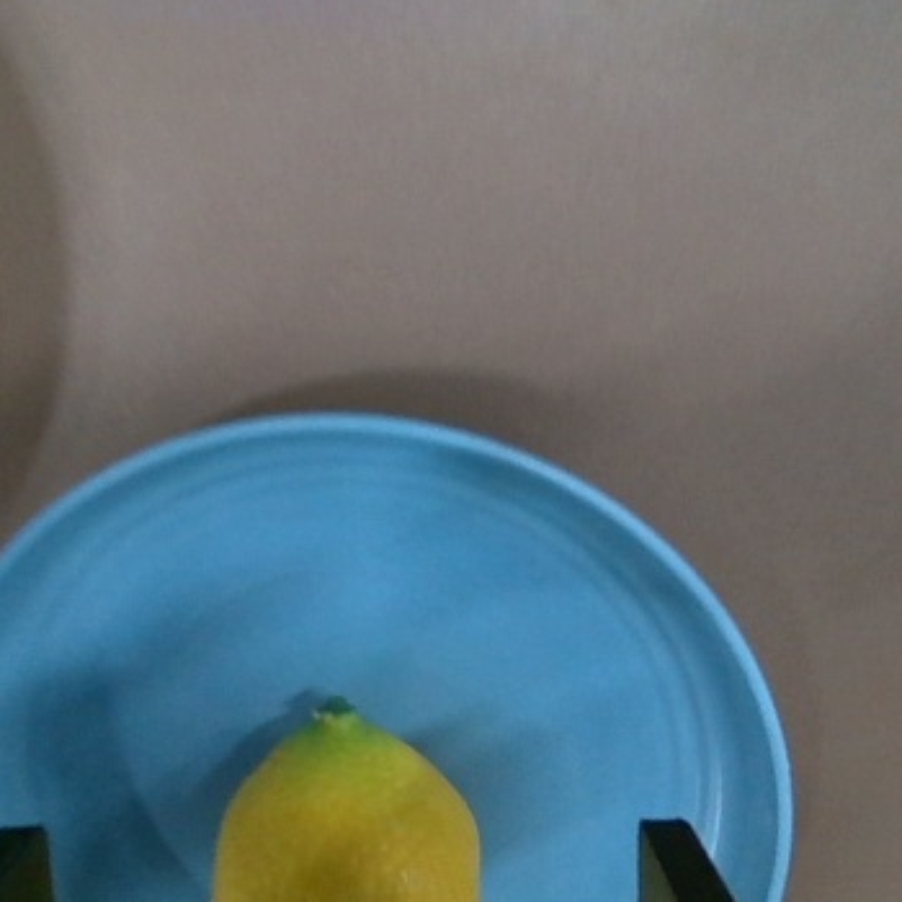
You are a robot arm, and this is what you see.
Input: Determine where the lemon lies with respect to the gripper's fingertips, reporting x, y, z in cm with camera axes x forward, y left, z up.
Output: (2.6, 0.2, -1.9)
